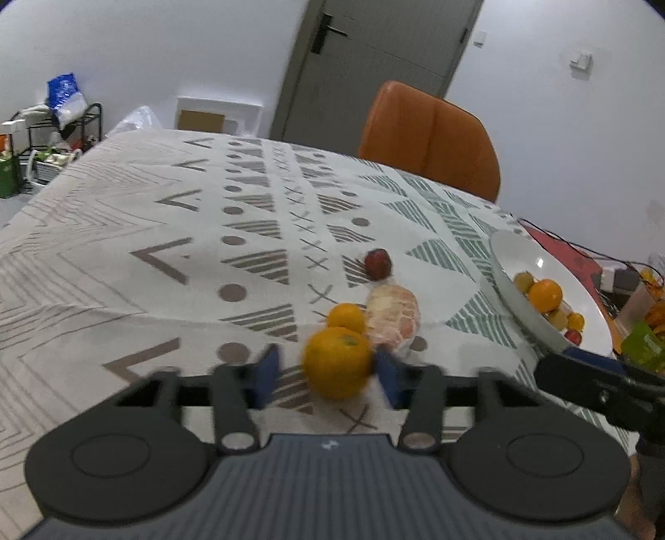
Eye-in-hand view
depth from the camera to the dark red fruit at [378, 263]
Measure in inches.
Roughly 9.6 inches.
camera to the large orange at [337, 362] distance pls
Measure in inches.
Roughly 5.4 inches.
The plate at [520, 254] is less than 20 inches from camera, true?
Yes.
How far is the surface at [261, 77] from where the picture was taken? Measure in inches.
Roughly 51.3 inches.
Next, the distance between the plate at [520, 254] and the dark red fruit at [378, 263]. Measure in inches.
Roughly 9.2 inches.
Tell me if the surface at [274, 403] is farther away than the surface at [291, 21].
No.
